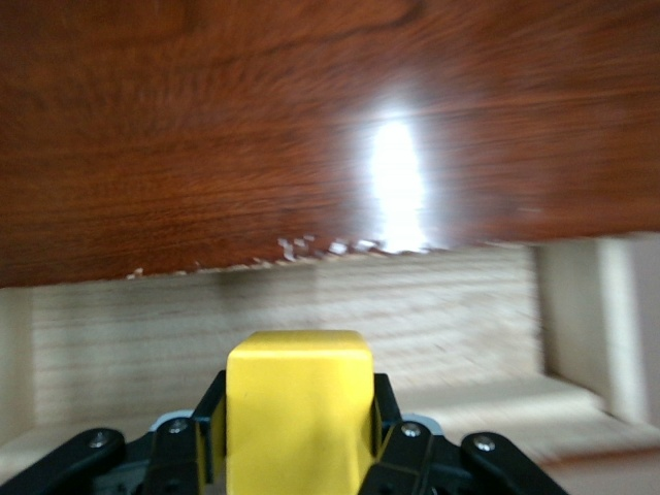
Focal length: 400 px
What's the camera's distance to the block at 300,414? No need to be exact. 0.14 m.
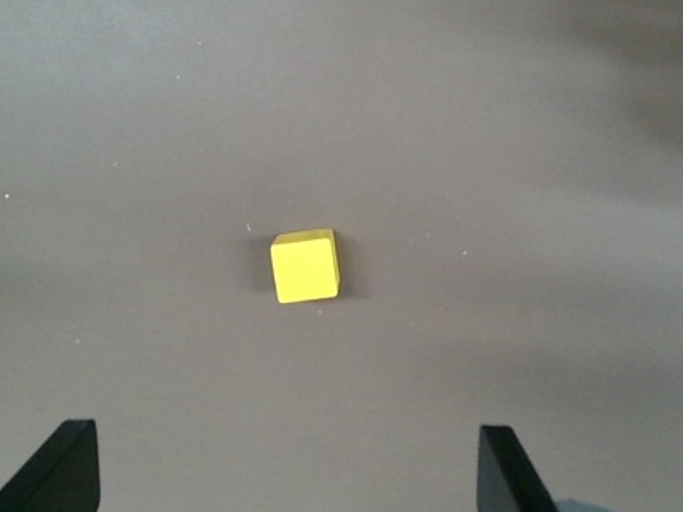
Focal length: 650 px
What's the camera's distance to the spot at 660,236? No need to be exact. 0.56 m.
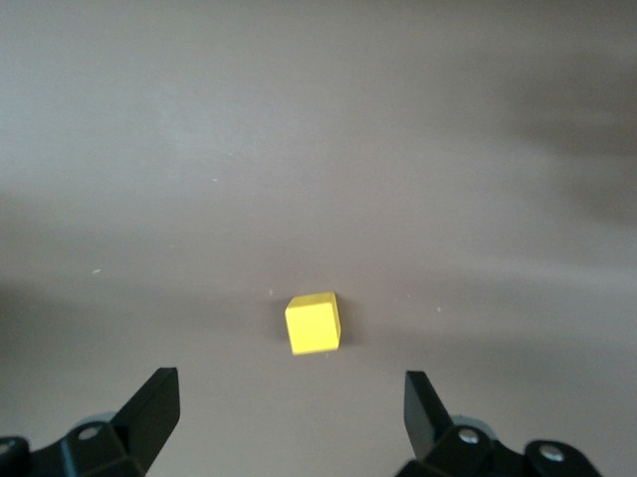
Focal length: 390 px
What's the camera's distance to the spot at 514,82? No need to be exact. 0.39 m.
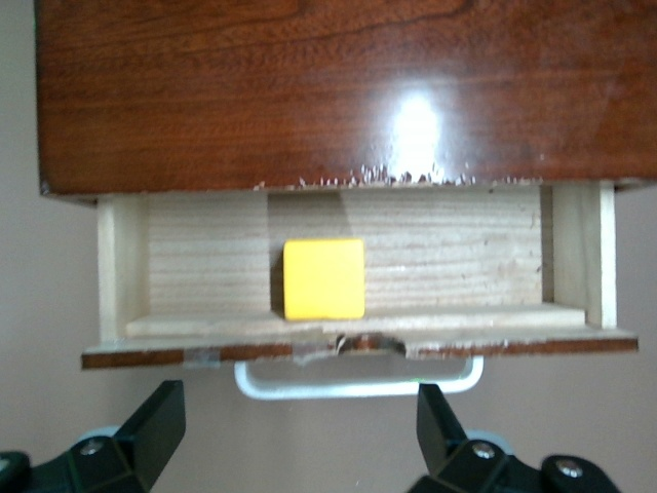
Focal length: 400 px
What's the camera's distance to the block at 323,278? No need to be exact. 0.25 m.
